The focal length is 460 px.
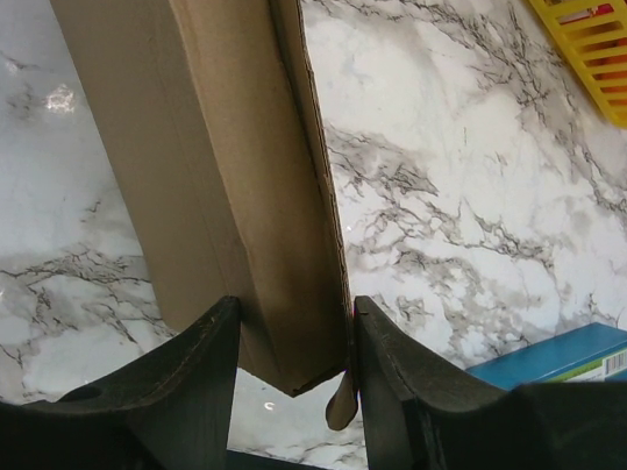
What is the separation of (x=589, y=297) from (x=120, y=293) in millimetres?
396

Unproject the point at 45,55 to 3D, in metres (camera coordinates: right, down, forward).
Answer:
(-0.128, -0.086, 0.219)

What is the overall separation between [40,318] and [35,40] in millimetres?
135

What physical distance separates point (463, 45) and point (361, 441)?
0.951 feet

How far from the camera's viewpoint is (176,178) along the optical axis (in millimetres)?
154

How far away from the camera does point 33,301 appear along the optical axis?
0.739 feet

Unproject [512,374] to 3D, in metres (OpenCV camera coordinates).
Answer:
(0.152, 0.106, 0.343)

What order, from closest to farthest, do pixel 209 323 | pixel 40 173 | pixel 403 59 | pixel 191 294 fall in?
1. pixel 209 323
2. pixel 191 294
3. pixel 40 173
4. pixel 403 59

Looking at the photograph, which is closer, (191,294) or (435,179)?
(191,294)

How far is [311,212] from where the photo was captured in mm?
135

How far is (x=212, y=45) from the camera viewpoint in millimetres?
118

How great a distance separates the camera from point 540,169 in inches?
14.59

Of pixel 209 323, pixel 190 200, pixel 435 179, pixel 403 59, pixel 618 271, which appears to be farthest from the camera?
pixel 618 271

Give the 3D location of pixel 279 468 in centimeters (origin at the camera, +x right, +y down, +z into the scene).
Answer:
(-2.2, 15.3, 29.4)

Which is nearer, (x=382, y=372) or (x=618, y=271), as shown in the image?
(x=382, y=372)

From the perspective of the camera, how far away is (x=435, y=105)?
1.050 ft

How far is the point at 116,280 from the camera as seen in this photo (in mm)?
241

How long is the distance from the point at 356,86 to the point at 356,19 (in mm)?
41

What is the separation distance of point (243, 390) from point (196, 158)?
0.608 ft

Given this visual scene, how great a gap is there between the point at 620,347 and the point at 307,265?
36.2cm

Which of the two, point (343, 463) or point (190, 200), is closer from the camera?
point (190, 200)

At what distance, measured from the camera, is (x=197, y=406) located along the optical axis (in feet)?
0.303

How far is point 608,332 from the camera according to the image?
1.306 feet
